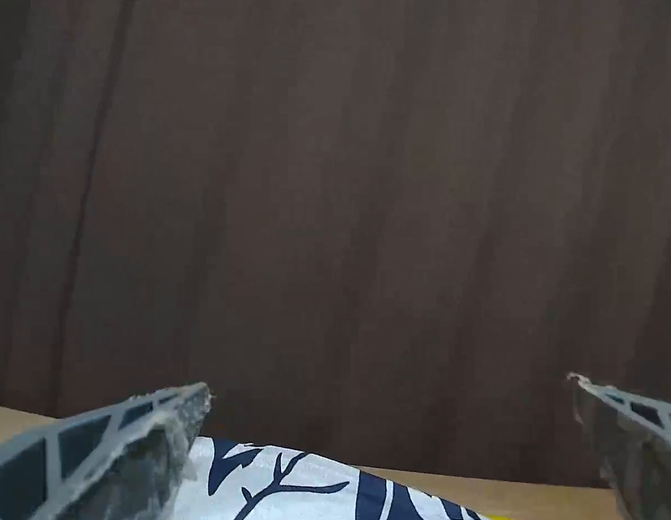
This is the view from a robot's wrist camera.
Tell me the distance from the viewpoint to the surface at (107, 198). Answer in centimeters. Judging by eye, the surface at (107, 198) is 85.2 centimetres from the camera.
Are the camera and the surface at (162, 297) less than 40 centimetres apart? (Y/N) N
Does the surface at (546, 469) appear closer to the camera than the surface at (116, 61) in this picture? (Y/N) N
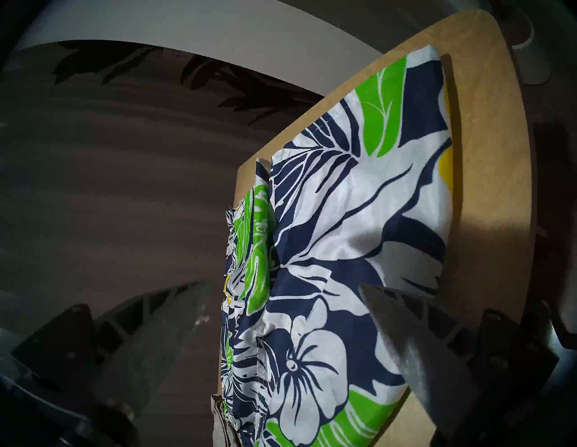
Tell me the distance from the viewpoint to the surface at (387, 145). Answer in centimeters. Judging by eye, the surface at (387, 145) is 13.1 centimetres from the camera.
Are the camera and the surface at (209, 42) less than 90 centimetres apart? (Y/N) Y
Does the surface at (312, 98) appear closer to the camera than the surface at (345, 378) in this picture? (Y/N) N
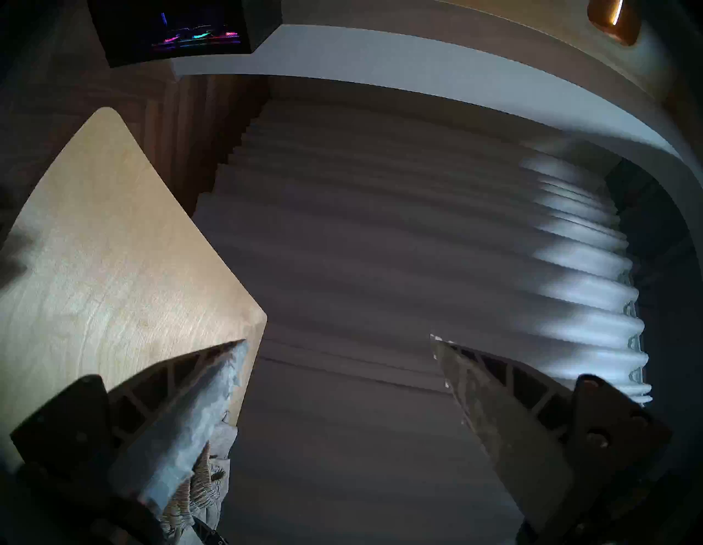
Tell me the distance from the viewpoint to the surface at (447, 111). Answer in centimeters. Judging by eye, the surface at (447, 111) is 178.3 centimetres from the camera.
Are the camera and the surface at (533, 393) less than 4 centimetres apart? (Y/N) N
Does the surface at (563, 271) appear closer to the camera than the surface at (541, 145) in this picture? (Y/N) Y
